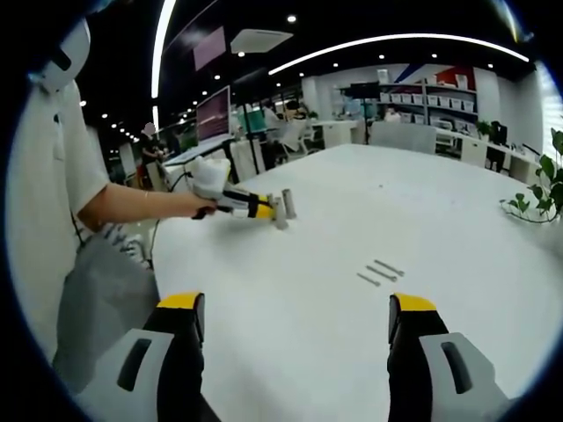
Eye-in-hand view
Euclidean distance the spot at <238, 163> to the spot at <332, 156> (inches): 59.8
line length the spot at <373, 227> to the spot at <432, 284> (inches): 6.5
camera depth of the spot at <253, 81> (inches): 62.6
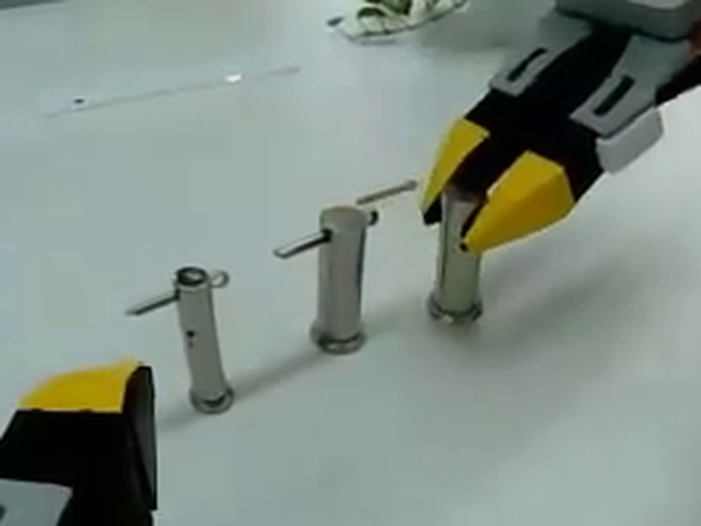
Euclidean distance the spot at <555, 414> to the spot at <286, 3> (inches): 37.4
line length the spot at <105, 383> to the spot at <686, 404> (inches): 9.3
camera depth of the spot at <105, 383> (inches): 3.9
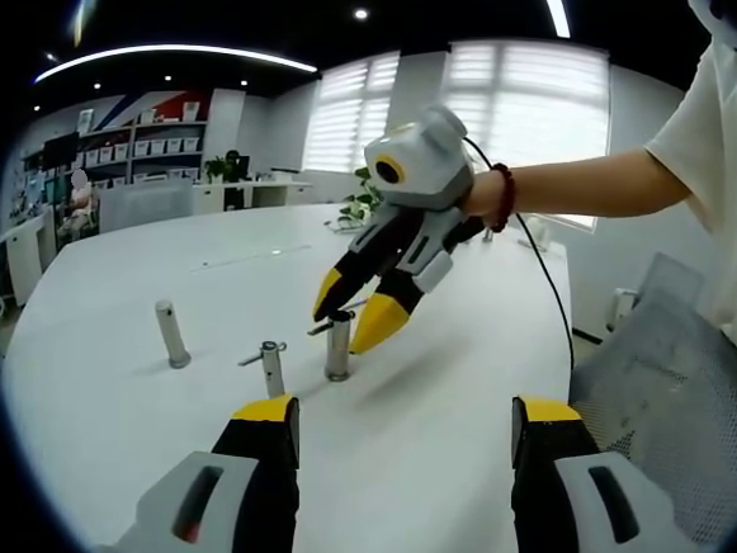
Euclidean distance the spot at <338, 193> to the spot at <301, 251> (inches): 124.7
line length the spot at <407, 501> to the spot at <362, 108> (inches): 150.0
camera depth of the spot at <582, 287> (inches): 68.2
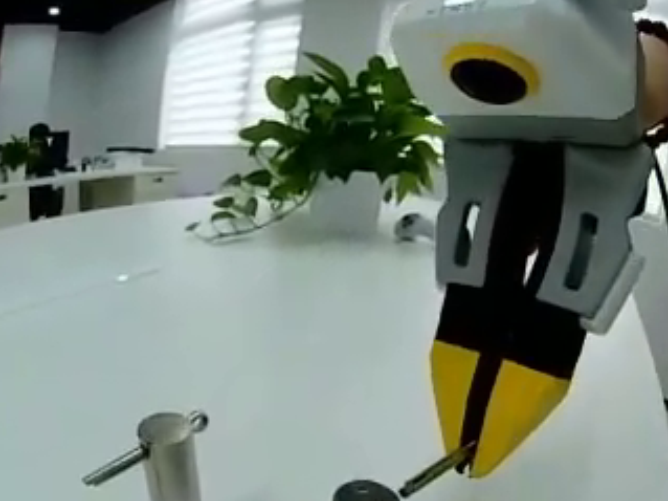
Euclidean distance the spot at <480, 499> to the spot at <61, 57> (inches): 228.6
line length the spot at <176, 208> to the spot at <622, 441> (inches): 41.3
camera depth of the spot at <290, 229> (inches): 34.2
